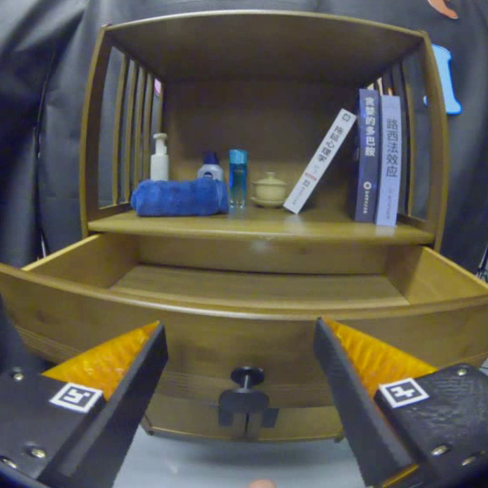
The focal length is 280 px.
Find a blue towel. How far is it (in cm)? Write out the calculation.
Position in the image: (164, 198)
Endpoints: (130, 199), (227, 196)
Size in pixels = √((227 - 130)² + (199 - 196)²) = 97 px
Actual size ≈ 16.5 cm
Distance = focal length · actual size / size in pixels = 280 · 16.5 / 97 = 47.6 cm
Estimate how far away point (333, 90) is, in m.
0.638
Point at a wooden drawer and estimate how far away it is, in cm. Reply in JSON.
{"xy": [238, 316], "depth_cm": 18.5}
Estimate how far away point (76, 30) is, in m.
0.590
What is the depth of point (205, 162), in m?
0.647
